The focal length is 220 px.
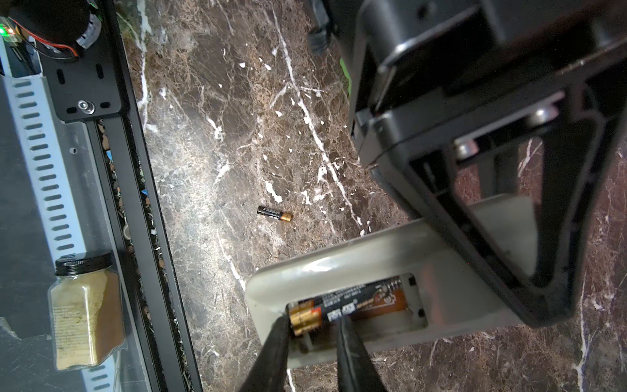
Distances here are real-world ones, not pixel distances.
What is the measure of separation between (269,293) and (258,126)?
0.738 feet

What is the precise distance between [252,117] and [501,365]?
49.9 centimetres

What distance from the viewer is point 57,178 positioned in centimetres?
25.3

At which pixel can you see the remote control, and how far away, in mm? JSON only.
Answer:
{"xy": [373, 258], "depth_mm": 92}

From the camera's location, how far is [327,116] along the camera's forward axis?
288 millimetres

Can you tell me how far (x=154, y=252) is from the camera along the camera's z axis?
27.4cm

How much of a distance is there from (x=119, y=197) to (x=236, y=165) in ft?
0.48

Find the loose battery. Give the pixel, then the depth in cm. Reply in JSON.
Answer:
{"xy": [274, 214], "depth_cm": 27.6}

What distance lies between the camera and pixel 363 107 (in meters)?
0.09

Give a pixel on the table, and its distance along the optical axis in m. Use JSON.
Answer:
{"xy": [237, 118], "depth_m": 0.275}

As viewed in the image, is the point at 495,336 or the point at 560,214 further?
the point at 495,336

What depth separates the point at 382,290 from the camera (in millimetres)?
94

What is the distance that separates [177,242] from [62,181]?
0.14 metres

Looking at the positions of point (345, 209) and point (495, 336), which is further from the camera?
point (495, 336)

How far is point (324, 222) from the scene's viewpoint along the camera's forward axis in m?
0.29

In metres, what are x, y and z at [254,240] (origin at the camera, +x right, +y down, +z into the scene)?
(-0.073, 0.045, 0.285)

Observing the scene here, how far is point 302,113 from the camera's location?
0.28m

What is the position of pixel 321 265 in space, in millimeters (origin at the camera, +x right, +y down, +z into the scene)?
(4, 25, 96)

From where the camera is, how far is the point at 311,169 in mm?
289

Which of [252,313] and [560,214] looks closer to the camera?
[560,214]

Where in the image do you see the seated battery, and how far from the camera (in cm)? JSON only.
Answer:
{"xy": [342, 305], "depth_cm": 9.5}
